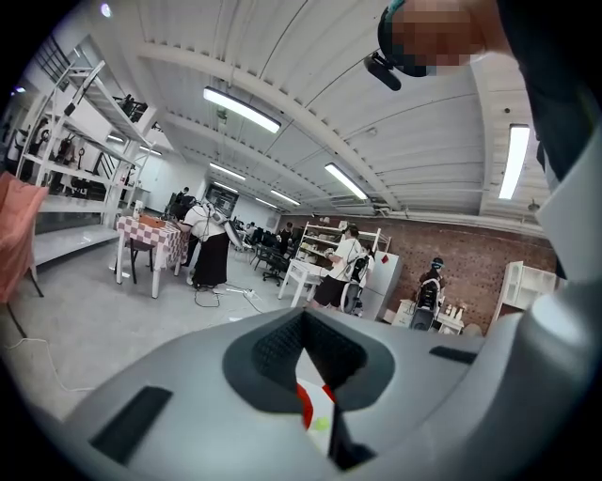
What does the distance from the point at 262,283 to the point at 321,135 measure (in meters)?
2.831

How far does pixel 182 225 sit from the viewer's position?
144.4cm

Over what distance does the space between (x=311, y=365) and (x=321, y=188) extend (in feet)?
13.055

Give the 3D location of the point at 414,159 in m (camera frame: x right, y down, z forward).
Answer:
(1.660, -1.202, 1.603)

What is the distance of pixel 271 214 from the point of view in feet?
17.585

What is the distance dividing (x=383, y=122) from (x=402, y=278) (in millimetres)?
2913

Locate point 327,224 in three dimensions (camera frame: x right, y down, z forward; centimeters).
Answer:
(84.0, -49.5, 457.5)

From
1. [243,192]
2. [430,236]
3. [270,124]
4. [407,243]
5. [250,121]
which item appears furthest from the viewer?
[243,192]

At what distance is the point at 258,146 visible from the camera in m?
2.750

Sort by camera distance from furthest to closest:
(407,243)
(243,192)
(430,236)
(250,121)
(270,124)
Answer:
(243,192)
(407,243)
(430,236)
(250,121)
(270,124)

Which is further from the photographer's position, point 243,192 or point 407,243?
point 243,192

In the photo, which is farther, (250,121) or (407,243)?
(407,243)

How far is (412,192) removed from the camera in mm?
2362

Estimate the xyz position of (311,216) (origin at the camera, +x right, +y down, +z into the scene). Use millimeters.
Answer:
(352, -864, 5123)

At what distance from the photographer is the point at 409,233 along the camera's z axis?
2786 millimetres

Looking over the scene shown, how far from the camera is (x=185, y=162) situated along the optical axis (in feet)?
12.037

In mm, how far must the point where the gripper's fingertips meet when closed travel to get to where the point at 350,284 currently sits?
1753

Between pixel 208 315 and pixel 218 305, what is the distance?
0.243 meters

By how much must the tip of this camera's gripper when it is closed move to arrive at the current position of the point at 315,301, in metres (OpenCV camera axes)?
(0.169, 0.758, 1.672)

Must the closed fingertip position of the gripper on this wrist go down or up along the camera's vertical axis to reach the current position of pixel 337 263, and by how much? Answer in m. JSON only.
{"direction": "down", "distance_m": 0.254}

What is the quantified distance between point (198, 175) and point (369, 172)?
5.214 metres

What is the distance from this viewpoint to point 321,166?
2.859 m

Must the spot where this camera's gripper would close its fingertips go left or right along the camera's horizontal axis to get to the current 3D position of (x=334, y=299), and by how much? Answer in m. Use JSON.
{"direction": "right", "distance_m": 0.404}

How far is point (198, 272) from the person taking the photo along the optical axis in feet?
5.368

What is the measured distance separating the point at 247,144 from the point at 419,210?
437.1 cm

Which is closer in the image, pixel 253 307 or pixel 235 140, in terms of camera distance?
pixel 253 307

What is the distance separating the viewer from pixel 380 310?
2417 mm
